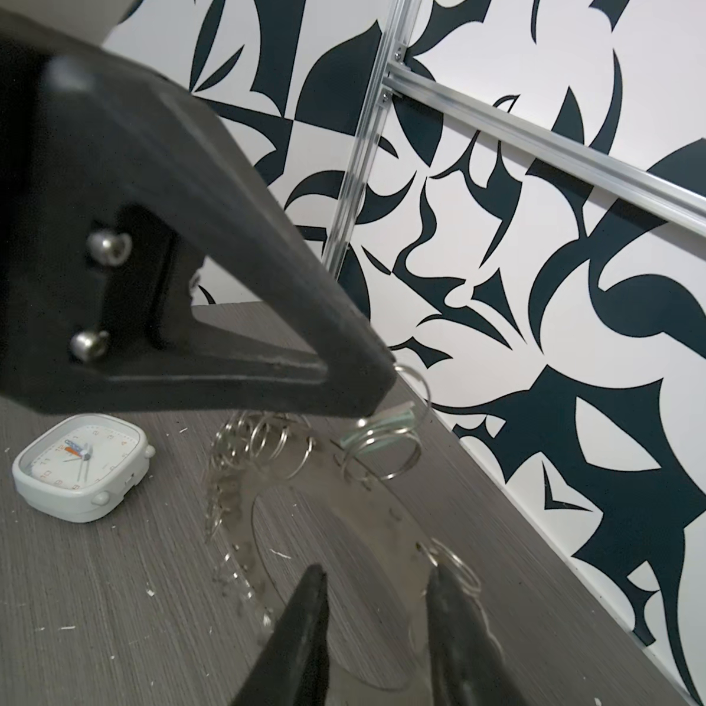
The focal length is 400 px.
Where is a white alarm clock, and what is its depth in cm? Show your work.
Position in the image: (77, 468)
Opposite edges: (49, 430), (120, 501)
Apparent size = √((120 - 49)² + (501 - 430)²) = 100 px
Physical size ≈ 10.1 cm
Depth = focal length · physical size / apparent size = 400 · 10.1 / 100 = 40.4 cm
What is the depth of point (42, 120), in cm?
6.5
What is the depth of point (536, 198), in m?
0.542
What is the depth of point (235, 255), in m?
0.078
